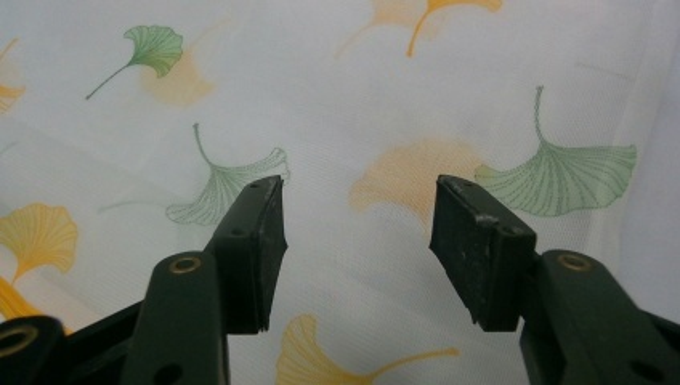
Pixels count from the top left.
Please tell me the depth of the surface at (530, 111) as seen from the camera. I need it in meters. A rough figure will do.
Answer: I'd say 0.14 m.
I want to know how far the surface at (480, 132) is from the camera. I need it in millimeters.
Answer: Approximately 142 mm.
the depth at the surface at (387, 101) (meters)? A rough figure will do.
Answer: I'd say 0.16 m.
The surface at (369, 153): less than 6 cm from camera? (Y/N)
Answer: N
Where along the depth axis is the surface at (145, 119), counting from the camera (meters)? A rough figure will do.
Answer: It's about 0.18 m away.
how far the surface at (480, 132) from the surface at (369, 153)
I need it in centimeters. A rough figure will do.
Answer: Best guess: 5 cm.
